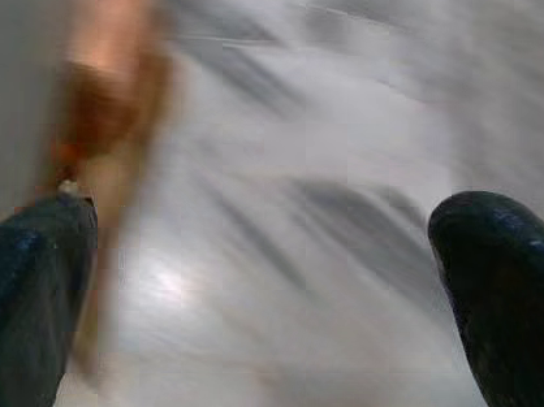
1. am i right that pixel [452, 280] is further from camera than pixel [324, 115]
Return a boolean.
false
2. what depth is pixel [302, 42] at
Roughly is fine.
1064 millimeters
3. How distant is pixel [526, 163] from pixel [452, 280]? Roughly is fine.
996 millimeters
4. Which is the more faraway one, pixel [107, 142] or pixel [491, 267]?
pixel [107, 142]
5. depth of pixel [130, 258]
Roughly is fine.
806 millimeters
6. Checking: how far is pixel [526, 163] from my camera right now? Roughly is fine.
994 millimeters
